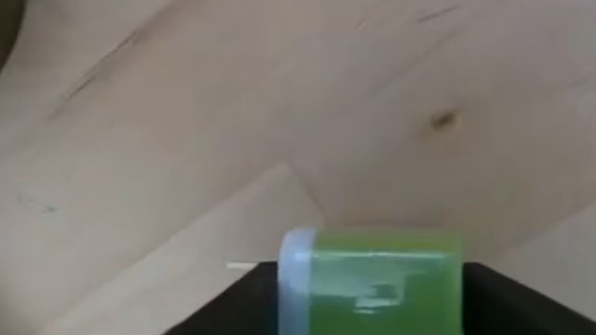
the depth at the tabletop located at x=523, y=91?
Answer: 95mm from the camera.
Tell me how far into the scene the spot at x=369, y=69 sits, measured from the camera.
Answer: 102mm, roughly.
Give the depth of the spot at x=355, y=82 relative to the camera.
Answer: It's roughly 103mm from the lens.
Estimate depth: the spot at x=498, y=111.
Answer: Looks like 97mm.
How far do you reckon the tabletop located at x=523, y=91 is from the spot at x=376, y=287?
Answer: 47mm or so.
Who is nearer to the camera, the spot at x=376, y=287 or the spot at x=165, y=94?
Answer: Pretty sure it's the spot at x=376, y=287.
